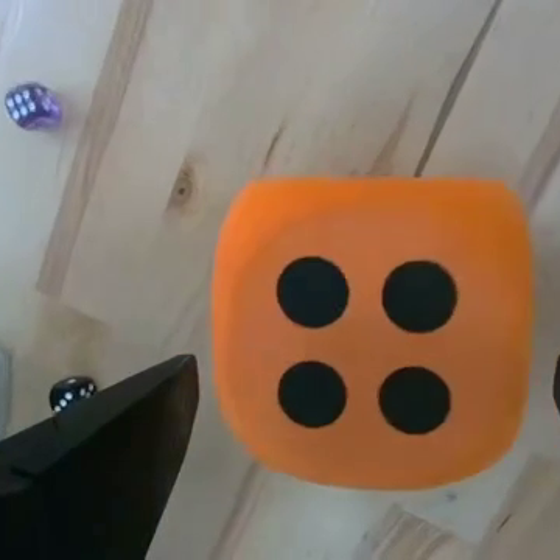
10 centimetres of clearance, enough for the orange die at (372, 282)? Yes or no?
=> yes
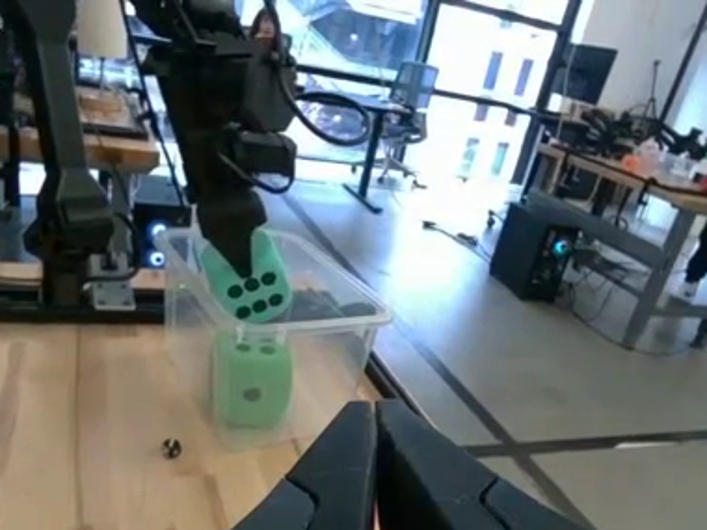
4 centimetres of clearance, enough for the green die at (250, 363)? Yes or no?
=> no
